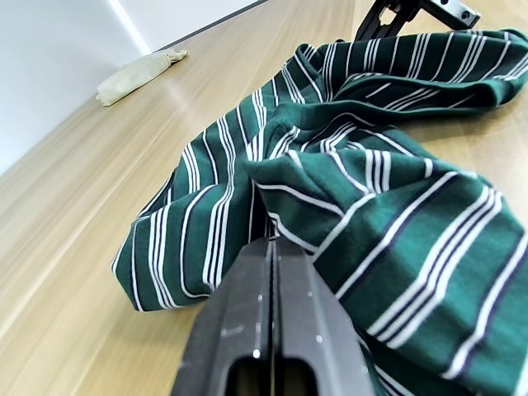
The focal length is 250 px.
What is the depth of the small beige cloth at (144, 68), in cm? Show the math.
Actual size ≈ 20.3 cm
Edges: (97, 98), (174, 50)
Size in the image = √((174 − 97)² + (98 − 50)²) = 91 px
Distance = focal length × actual size ÷ size in the image = 250 × 20.3 ÷ 91 = 55.8 cm
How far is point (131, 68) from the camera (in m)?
0.561
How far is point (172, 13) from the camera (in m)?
0.718
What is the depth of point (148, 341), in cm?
15.0
